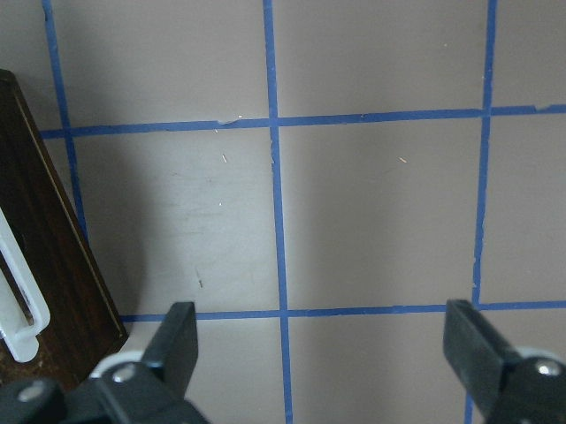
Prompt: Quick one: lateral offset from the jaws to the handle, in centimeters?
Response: Left 24.1 centimetres

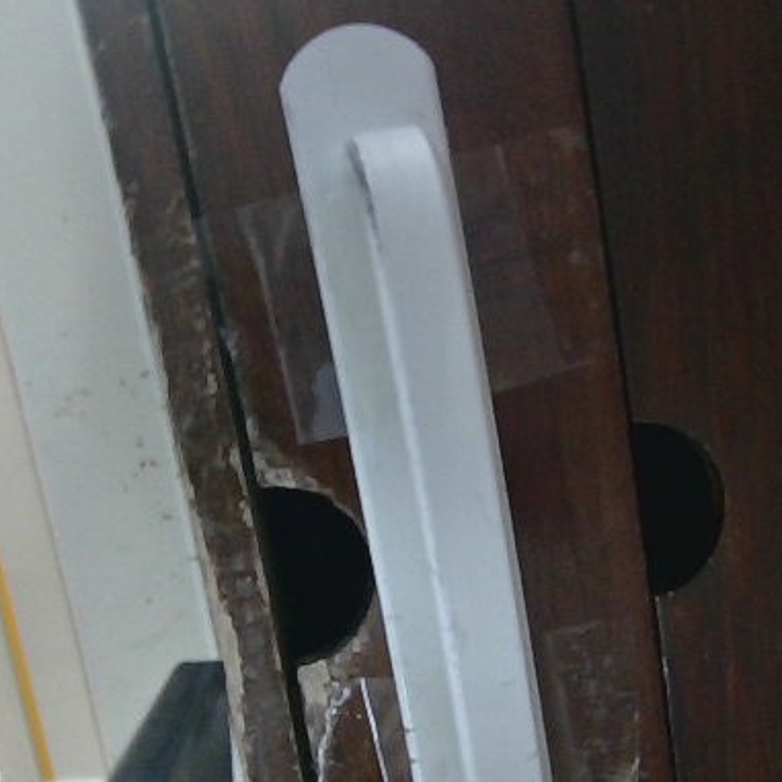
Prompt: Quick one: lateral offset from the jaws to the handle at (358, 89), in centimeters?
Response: Left 2.9 centimetres

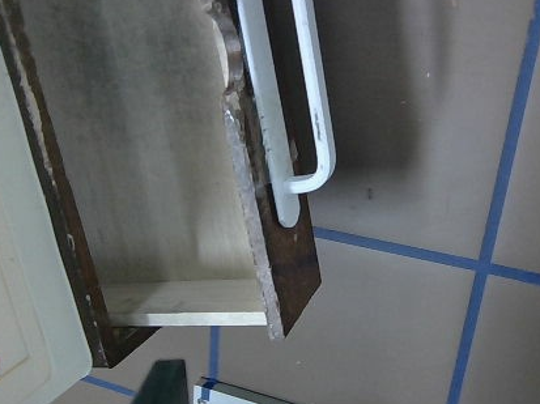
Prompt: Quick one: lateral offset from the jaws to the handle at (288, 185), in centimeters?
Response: Left 3.7 centimetres

